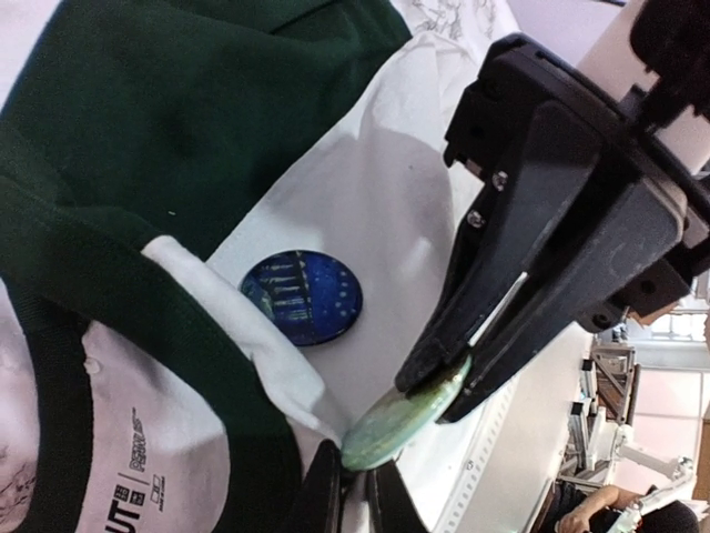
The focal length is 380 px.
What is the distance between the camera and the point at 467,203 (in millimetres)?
282

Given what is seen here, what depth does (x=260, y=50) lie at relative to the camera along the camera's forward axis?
0.506 feet

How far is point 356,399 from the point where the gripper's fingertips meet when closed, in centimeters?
10.9

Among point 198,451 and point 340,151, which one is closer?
point 198,451

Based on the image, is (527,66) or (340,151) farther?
(340,151)

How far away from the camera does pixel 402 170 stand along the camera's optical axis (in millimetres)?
229

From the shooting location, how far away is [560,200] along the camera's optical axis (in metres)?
0.078

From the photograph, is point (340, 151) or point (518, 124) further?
point (340, 151)

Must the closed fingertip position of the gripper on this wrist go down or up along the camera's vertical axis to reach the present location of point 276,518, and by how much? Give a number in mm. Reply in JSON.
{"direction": "down", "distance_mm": 29}

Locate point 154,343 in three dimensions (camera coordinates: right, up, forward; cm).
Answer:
(-5.5, -2.3, 9.5)

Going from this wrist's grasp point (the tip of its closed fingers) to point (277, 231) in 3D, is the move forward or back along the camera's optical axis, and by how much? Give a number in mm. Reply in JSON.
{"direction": "forward", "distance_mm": 75}

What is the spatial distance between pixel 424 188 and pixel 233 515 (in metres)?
0.213

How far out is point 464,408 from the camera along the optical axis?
0.246 ft

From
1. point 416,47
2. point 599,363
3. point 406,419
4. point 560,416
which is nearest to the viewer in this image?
point 406,419

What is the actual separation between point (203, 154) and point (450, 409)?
12.7cm

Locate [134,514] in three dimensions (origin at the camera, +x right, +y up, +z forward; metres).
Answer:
(-0.072, -0.084, 0.091)

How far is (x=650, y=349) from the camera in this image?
339.6cm

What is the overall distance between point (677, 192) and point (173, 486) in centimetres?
17.8

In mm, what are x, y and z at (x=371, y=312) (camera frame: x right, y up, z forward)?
(11, -29, 210)

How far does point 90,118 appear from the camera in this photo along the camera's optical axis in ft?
0.353

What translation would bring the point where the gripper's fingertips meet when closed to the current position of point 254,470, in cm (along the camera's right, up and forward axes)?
(-3.1, -1.4, 1.2)

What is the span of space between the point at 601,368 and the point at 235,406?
381.8 centimetres

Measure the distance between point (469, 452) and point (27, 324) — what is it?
36.7cm

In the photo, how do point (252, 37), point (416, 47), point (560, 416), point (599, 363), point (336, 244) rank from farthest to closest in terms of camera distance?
point (599, 363)
point (560, 416)
point (416, 47)
point (336, 244)
point (252, 37)

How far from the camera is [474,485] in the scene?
343 millimetres

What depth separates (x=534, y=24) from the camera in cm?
46.6

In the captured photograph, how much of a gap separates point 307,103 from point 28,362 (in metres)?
0.162
